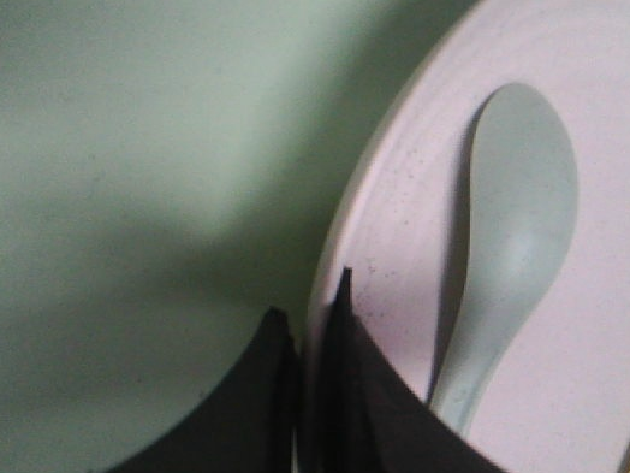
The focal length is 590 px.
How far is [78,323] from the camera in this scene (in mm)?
125

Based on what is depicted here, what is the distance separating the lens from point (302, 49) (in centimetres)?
14.9

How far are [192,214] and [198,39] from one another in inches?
1.59

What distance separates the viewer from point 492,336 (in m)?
0.170

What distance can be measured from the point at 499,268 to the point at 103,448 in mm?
109

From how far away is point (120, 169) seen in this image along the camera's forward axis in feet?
0.419

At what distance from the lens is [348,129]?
0.515 ft

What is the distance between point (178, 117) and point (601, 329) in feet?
0.505

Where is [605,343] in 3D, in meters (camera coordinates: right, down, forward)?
(0.098, 0.036, 0.200)

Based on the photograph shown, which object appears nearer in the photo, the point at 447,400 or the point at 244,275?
the point at 244,275

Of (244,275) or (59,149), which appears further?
(244,275)

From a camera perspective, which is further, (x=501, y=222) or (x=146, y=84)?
(x=501, y=222)

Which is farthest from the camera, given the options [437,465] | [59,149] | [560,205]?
[560,205]

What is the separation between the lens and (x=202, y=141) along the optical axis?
0.137 meters

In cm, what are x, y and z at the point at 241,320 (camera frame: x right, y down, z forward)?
(-1.8, 2.0, 14.3)

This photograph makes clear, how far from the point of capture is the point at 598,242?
0.628ft

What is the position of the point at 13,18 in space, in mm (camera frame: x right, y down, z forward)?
(-59, -43, 116)

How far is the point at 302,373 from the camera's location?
12.0 cm

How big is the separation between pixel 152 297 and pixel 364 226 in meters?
0.053

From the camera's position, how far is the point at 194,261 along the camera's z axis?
0.449ft

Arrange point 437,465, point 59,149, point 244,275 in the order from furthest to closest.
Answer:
point 244,275, point 59,149, point 437,465

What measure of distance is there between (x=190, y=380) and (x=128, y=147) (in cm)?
5.5

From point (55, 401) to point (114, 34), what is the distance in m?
0.078
